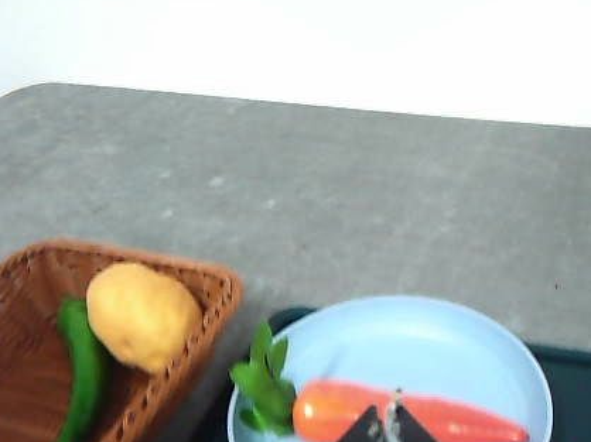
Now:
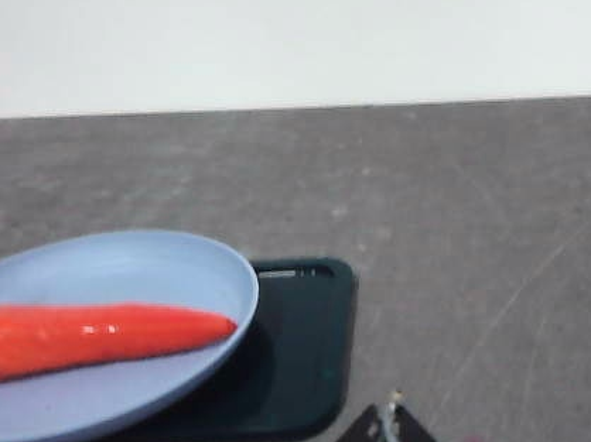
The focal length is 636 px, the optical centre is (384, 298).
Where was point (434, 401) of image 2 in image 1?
out of view
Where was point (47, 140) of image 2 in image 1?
[318, 139]
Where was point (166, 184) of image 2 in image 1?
[432, 216]
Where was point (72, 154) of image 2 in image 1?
[342, 162]
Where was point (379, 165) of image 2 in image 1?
out of view
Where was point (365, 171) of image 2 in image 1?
out of view
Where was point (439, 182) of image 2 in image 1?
out of view
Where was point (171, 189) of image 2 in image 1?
[438, 225]
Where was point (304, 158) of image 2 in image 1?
[567, 202]
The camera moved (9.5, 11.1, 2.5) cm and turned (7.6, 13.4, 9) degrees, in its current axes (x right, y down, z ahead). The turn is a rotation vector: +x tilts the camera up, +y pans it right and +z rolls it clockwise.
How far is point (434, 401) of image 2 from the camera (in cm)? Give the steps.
Same point in image 1: out of view, so can't triangulate
Estimated depth ≈ 32.5 cm
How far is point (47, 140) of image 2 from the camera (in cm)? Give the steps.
Same point in image 1: (318, 139)
Lens distortion: small
Without the rotation = (318, 139) rotated by (-7.6, -13.4, -9) degrees = (146, 244)
Shift in y = 244 − 140 = 104 px
Pixels from centre = 244 − 298 = -54 px
Depth = (focal length × move down − pixels from centre × move ahead) ÷ shift = (636 × 11.1 − (-54) × 2.5) ÷ 104 = (7059.6 − (-135)) ÷ 104 = 7194.6 ÷ 104 = 69.2 cm
